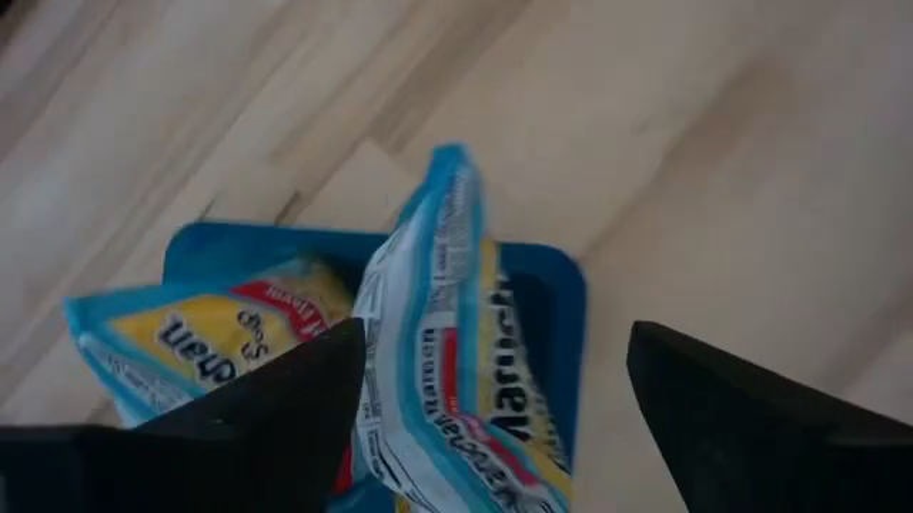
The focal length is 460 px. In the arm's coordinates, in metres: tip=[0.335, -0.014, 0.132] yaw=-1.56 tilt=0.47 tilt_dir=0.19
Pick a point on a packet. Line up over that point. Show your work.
Packet: pixel (425, 321)
Spot straight below the gripper: (504, 325)
Offset right in the picture: about -0.022 m
Offset up in the picture: about 0.004 m
Picture right, in the arm's axes = (cos(yaw), sin(yaw)) = (cos(-1.56), sin(-1.56)) = (0.011, -1.000)
Picture up, in the arm's axes = (-sin(yaw), cos(yaw)) = (1.000, 0.011)
Move = offset right * picture right + offset up * picture up = -0.022 * (0.011, -1.000) + 0.004 * (1.000, 0.011) = (0.004, 0.022) m
New position = tip + move = (0.335, -0.014) + (0.004, 0.022) = (0.339, 0.008) m
Length of the move = sqrt(0.004^2 + 0.022^2) = 0.022 m
Lined up already (within 0.02 m)? 0.022 >= 0.02, so no
